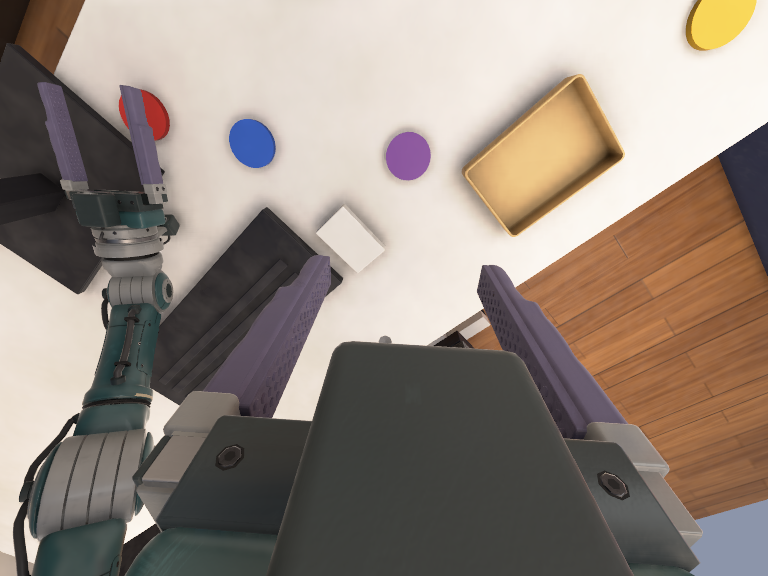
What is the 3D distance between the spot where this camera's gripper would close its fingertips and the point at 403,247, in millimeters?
317

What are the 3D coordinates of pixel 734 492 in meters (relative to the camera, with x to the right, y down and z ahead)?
(2.238, 1.306, 1.958)

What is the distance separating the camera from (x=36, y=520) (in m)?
0.249

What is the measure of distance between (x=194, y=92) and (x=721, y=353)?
86.81 inches

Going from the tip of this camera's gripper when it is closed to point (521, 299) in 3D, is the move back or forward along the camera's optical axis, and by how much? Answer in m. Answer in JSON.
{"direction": "back", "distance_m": 0.039}

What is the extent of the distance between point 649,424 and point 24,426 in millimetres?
2576

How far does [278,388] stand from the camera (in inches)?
3.77

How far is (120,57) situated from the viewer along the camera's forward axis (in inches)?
14.95

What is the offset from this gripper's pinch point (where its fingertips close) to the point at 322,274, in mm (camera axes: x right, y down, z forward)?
(-41, 1, -18)

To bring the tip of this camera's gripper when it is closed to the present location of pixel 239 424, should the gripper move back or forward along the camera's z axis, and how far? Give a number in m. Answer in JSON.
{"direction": "back", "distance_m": 0.108}

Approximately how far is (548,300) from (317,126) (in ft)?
4.248

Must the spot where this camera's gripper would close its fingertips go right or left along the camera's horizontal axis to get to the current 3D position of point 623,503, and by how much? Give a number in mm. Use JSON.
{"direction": "right", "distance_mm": 28}

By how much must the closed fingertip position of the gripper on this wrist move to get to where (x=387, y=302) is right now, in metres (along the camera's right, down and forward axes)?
(-0.005, 0.033, 0.360)

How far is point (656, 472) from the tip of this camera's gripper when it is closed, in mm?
122

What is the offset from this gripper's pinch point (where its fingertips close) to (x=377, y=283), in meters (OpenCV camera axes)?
(-0.022, 0.000, 0.344)

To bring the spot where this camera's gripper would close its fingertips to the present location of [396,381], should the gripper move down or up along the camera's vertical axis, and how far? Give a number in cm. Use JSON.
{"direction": "down", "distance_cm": 2.1}

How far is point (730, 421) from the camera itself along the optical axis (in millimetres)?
1664

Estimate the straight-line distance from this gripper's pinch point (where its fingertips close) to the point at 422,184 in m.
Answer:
0.302

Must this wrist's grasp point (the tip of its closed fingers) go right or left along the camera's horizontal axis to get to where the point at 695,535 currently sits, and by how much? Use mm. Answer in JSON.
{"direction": "right", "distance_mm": 46}

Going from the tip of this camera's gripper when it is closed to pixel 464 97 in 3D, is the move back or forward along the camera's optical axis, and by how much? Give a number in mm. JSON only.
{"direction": "forward", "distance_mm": 214}
